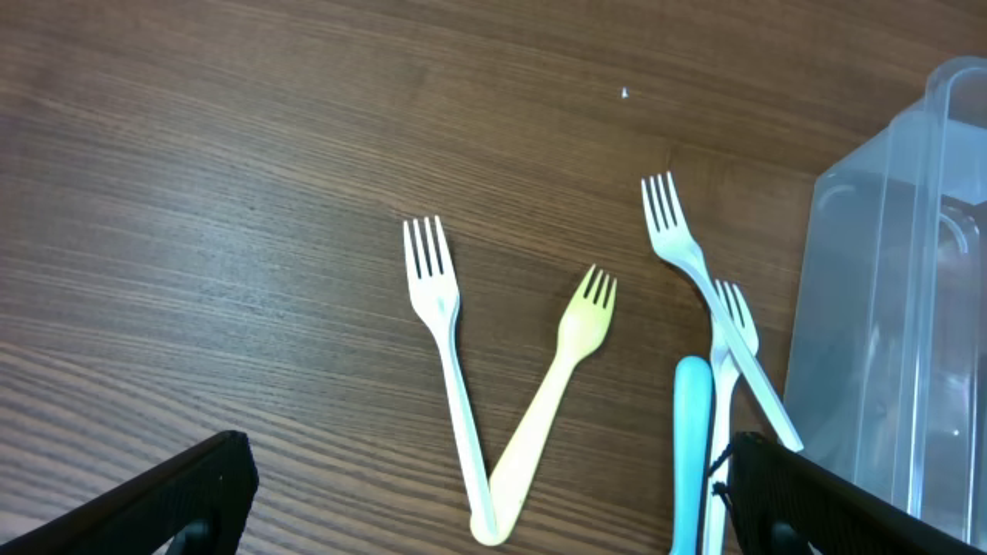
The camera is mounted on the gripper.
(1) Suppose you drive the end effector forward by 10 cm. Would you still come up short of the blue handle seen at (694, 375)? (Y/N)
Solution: Y
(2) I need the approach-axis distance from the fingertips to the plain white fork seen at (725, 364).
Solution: Around 158 mm
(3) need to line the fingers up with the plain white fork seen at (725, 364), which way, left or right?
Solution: Right
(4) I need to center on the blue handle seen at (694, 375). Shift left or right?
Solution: Right
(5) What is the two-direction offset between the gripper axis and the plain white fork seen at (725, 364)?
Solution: Right 129 mm, down 93 mm
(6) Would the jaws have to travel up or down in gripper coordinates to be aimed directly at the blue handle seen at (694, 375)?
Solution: Down
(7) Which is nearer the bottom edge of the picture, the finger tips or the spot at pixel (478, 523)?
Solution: The spot at pixel (478, 523)
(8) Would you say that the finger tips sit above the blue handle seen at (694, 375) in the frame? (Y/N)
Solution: N
